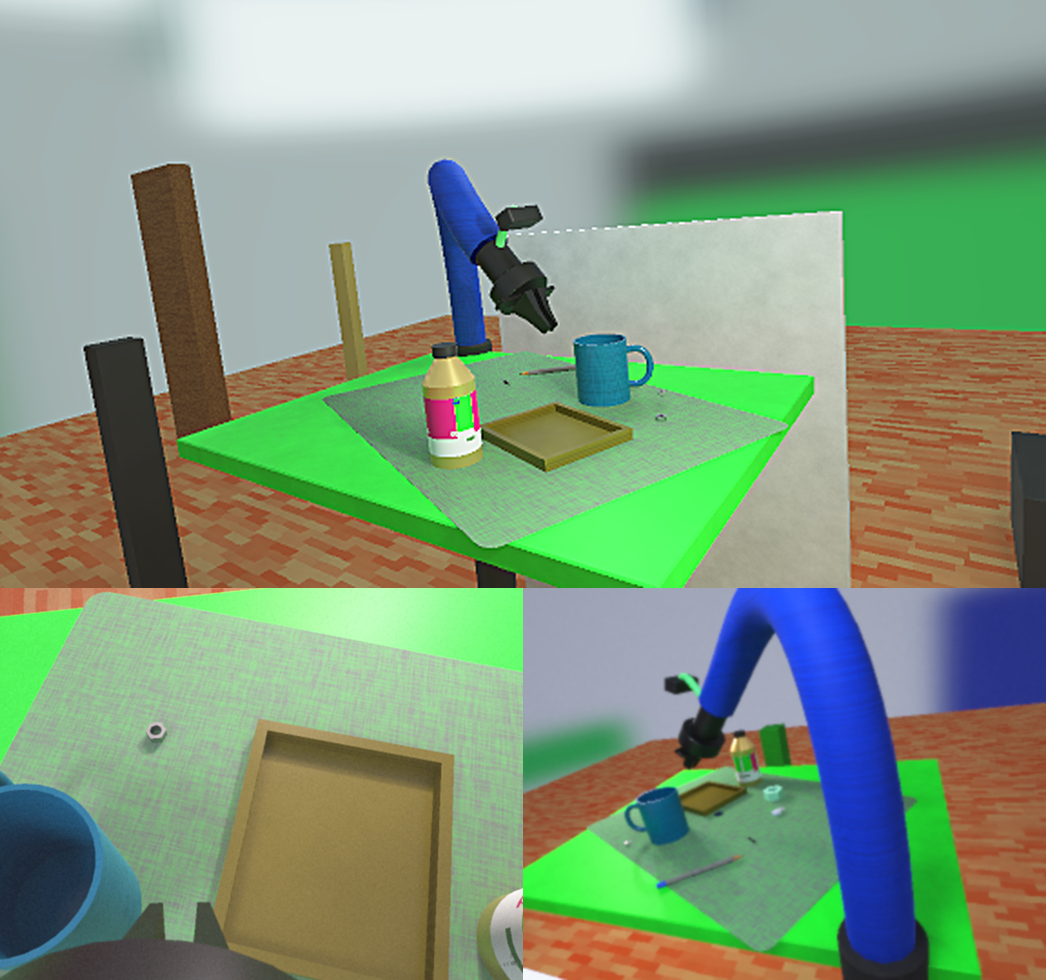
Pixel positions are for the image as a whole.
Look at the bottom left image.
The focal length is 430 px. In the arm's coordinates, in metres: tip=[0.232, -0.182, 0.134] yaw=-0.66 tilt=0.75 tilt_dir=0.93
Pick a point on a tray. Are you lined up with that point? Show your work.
Tray: at (343, 862)
Where the gripper would land if it went straight down: (201, 952)
Gap right in the image ≈ 0.089 m
Gap up in the image ≈ 0.051 m
Image right, in the arm's axes = (cos(yaw), sin(yaw)) = (cos(-0.66), sin(-0.66)) = (0.790, -0.613)
Image up, in the arm's axes = (-sin(yaw), cos(yaw)) = (0.613, 0.790)
Move = gap right × image right + gap up × image up = 0.089 × (0.790, -0.613) + 0.051 × (0.613, 0.790) = (0.102, -0.014) m
Target = tip + move = (0.232, -0.182) + (0.102, -0.014) = (0.334, -0.196) m
Distance to move = √(0.102² + (-0.014)²) = 0.103 m
Lined up (within 0.02 m)? 0.103 ≥ 0.02, so no
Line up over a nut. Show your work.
Nut: at (156, 728)
Where the gripper would land if it went straight down: (201, 952)
Gap right in the image ≈ -0.032 m
Gap up in the image ≈ 0.154 m
Image right, in the arm's axes = (cos(yaw), sin(yaw)) = (cos(-0.66), sin(-0.66)) = (0.790, -0.613)
Image up, in the arm's axes = (-sin(yaw), cos(yaw)) = (0.613, 0.790)
Move = gap right × image right + gap up × image up = -0.032 × (0.790, -0.613) + 0.154 × (0.613, 0.790) = (0.069, 0.141) m
Target = tip + move = (0.232, -0.182) + (0.069, 0.141) = (0.301, -0.041) m
Distance to move = √(0.069² + 0.141²) = 0.157 m
Already lined up (within 0.02 m)? 0.157 ≥ 0.02, so no
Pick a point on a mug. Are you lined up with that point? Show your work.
Mug: at (20, 878)
Where the gripper would land if it went straight down: (201, 952)
Gap right in the image ≈ -0.109 m
Gap up in the image ≈ 0.044 m
Image right, in the arm's axes = (cos(yaw), sin(yaw)) = (cos(-0.66), sin(-0.66)) = (0.790, -0.613)
Image up, in the arm's axes = (-sin(yaw), cos(yaw)) = (0.613, 0.790)
Move = gap right × image right + gap up × image up = -0.109 × (0.790, -0.613) + 0.044 × (0.613, 0.790) = (-0.059, 0.102) m
Target = tip + move = (0.232, -0.182) + (-0.059, 0.102) = (0.173, -0.080) m
Distance to move = √((-0.059)² + 0.102²) = 0.118 m
Lined up (within 0.02 m)? 0.118 ≥ 0.02, so no
